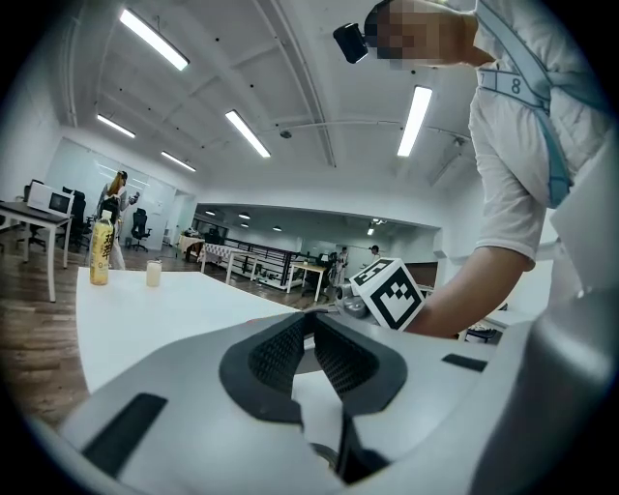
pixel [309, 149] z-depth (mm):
2980
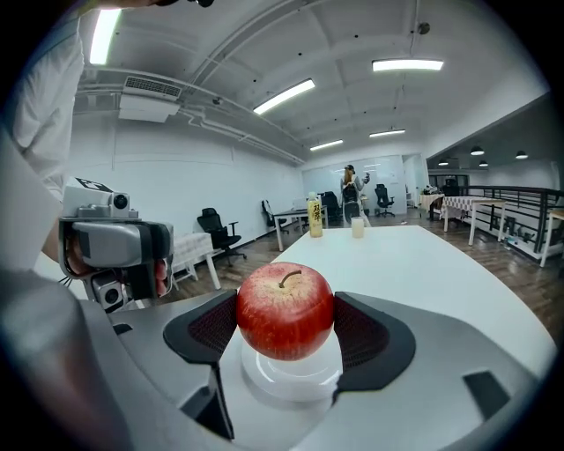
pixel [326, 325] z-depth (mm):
68
